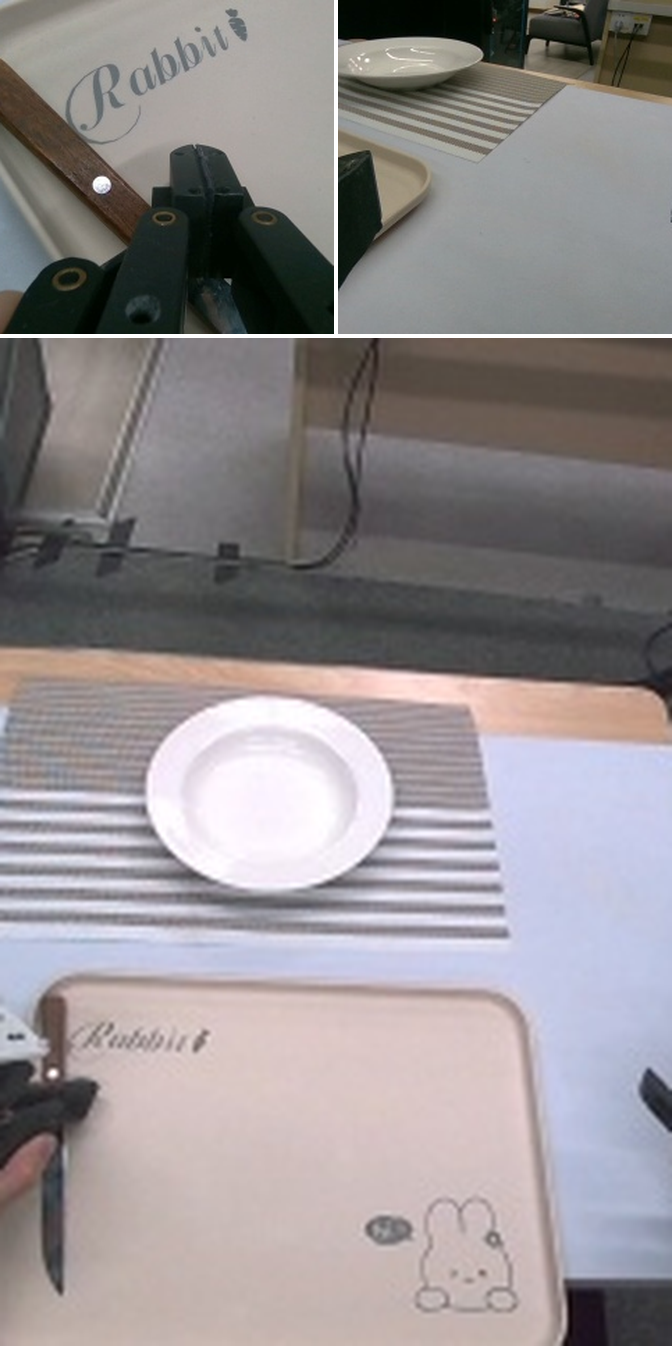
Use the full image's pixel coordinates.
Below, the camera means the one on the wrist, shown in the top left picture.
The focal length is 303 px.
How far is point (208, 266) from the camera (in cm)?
8.2
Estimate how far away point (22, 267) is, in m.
0.10
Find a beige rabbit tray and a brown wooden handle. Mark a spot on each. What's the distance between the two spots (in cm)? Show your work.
Beige rabbit tray: at (320, 105), depth ≈ 14.0 cm
Brown wooden handle: at (42, 139), depth ≈ 10.3 cm
Difference in the image plane ≈ 11.6 cm
Depth difference = 14.0 − 10.3 = 3.7 cm
Straight-line distance = √(difference in the image plane² + depth difference²) = √(11.6² + 3.7²) = 12.2 cm
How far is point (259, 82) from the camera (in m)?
0.14
